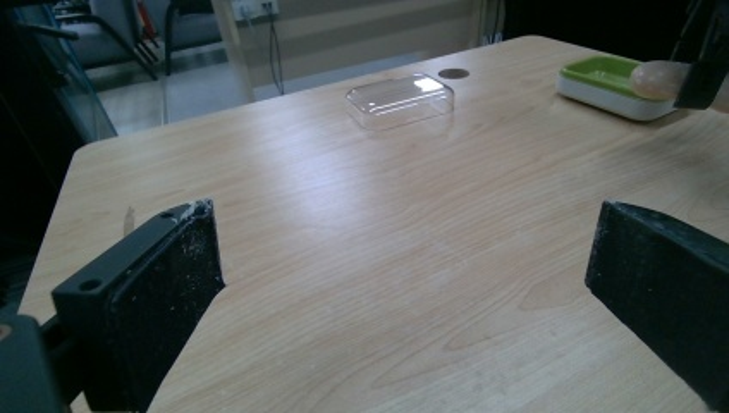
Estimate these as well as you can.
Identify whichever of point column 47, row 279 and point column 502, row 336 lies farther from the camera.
Point column 47, row 279 is further.
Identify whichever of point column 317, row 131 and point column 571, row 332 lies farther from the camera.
Point column 317, row 131 is further.
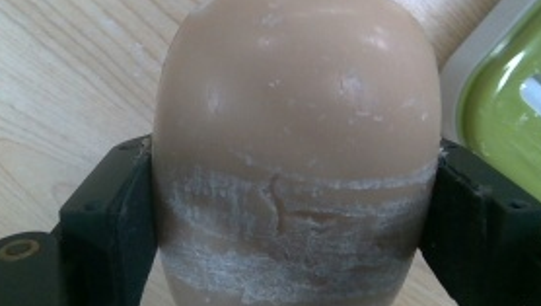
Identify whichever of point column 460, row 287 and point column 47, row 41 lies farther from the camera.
Point column 47, row 41 is further.
